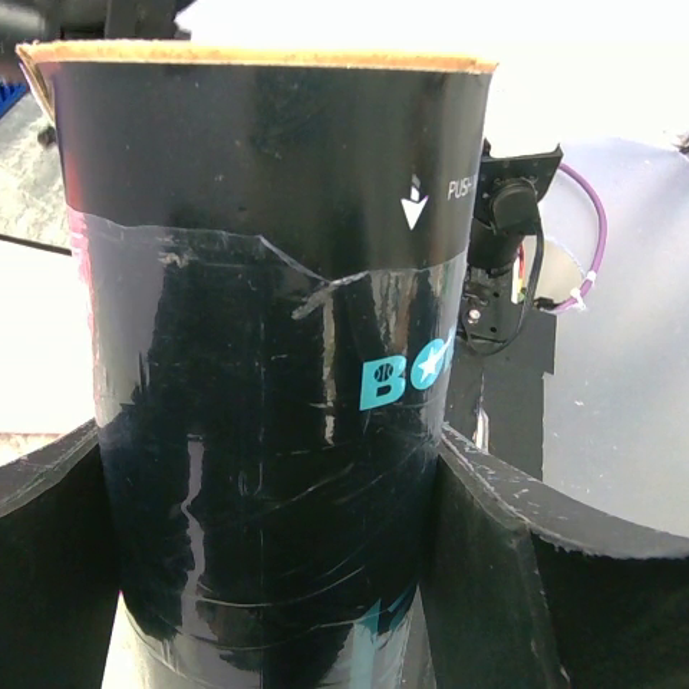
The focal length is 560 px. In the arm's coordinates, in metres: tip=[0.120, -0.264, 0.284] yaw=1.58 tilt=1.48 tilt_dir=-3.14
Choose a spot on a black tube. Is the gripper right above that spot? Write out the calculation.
Black tube: at (274, 312)
Where the gripper would land: (263, 599)
Error right in the picture ≈ -0.002 m
Error up in the picture ≈ -0.027 m, after correcting for the viewing angle (in raw pixels, the point is above the landing spot)
Picture right, in the arm's axes = (cos(yaw), sin(yaw)) = (cos(1.58), sin(1.58)) = (-0.009, 1.000)
Picture up, in the arm's axes = (-sin(yaw), cos(yaw)) = (-1.000, -0.009)
Move = error right · picture right + error up · picture up = -0.002 · (-0.009, 1.000) + (-0.027) · (-1.000, -0.009) = (0.027, -0.002) m
Goal = tip + move = (0.120, -0.264) + (0.027, -0.002) = (0.147, -0.266) m
Distance to move = √(0.027² + (-0.002)²) = 0.027 m
Lined up (within 0.02 m)? 0.027 ≥ 0.02, so no
